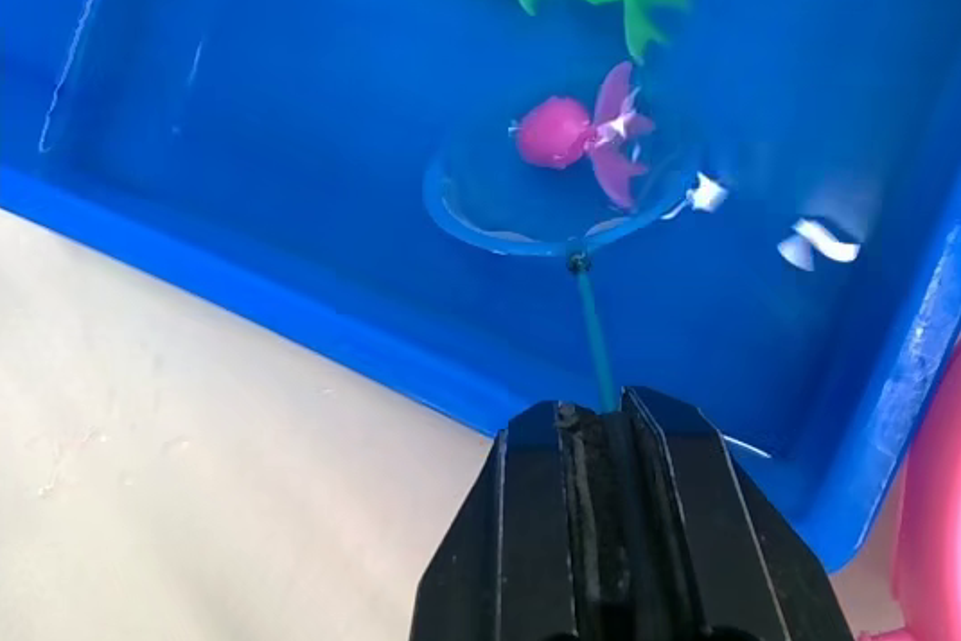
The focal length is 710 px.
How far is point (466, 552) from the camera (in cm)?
6.5
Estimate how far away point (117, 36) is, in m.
0.234
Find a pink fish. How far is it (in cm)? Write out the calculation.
Location: (559, 131)
Edge pixels: (577, 160), (625, 63)
Size in the image = sqrt((625 - 577)^2 + (160 - 63)^2) = 108 px
Physical size ≈ 3.0 cm
Depth = focal length * physical size / size in the image = 710 * 3.0 / 108 = 19.7 cm
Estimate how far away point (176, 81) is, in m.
0.240
